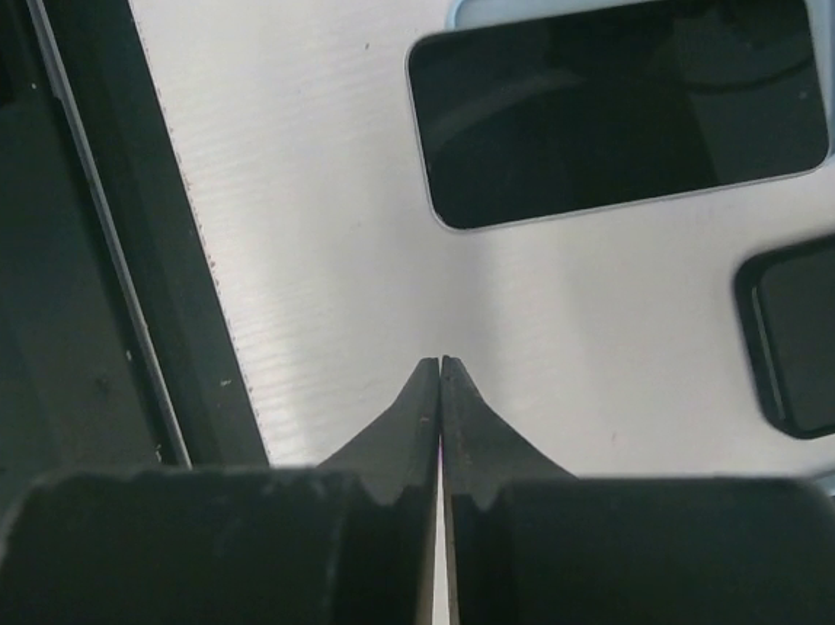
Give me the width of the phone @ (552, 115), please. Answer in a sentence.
The real-world width of the phone @ (552, 115) is close to 2.9 inches.
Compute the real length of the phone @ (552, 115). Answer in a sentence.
Judging from the image, the phone @ (552, 115) is about 6.3 inches long.
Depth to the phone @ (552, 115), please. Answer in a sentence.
Relative to the camera, the phone @ (552, 115) sits at a depth of 8.5 inches.
